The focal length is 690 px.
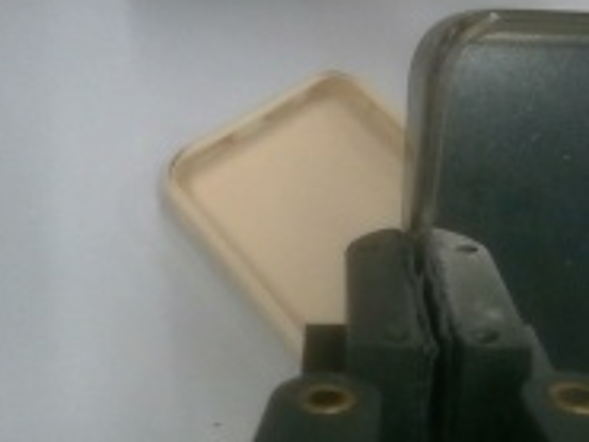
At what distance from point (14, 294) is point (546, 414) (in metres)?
0.171

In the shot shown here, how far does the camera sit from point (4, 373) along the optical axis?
7.51 inches

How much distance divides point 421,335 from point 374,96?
0.170 meters

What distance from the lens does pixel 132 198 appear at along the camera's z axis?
0.220m

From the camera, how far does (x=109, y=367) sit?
0.634 feet

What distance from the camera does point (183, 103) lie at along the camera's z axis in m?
0.240

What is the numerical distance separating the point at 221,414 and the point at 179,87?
0.115 meters

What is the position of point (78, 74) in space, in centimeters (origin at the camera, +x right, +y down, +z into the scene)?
(-7.4, -5.0, 24.3)

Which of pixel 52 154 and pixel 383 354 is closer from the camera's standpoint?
pixel 383 354

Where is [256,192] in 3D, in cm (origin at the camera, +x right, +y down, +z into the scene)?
(-1.2, -0.9, 22.4)

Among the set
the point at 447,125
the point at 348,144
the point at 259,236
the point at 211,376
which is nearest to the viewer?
the point at 447,125

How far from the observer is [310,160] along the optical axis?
23.1 centimetres

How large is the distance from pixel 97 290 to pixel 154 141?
5.5cm

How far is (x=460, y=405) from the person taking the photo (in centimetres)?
7.6

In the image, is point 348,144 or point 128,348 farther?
point 348,144

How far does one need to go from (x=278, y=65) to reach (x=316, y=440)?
202 millimetres

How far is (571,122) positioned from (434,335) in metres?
0.072

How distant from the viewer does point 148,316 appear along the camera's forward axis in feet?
0.660

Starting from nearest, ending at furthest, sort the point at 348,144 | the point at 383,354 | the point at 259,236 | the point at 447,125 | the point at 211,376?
the point at 383,354 → the point at 447,125 → the point at 211,376 → the point at 259,236 → the point at 348,144

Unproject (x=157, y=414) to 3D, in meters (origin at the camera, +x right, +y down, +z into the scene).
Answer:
(-0.036, 0.052, 0.187)

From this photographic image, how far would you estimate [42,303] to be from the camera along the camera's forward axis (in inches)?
7.93

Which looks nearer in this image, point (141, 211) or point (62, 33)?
point (141, 211)

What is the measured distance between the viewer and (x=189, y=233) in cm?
21.6
